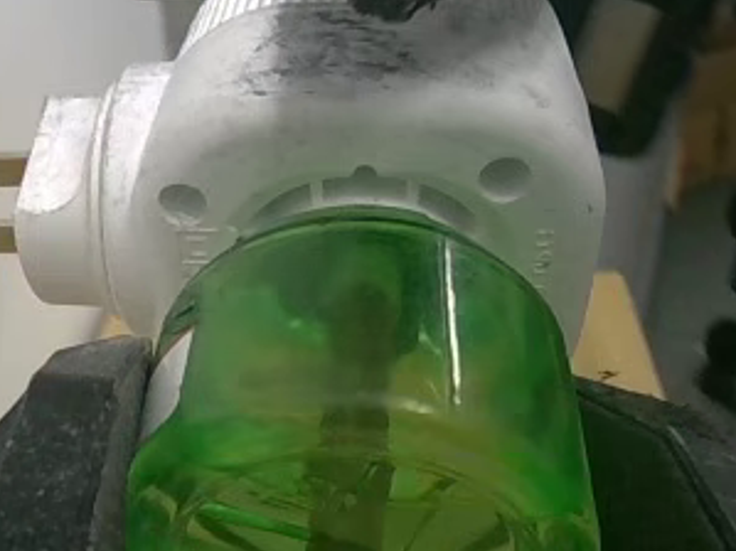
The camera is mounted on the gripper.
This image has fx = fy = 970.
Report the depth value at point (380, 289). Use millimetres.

around 84 millimetres

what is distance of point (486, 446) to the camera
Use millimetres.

around 73 millimetres

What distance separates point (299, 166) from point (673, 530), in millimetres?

around 50 millimetres

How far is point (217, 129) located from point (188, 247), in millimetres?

around 14 millimetres

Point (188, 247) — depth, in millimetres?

around 105 millimetres

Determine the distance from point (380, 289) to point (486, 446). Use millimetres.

around 17 millimetres

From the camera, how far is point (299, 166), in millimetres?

around 99 millimetres

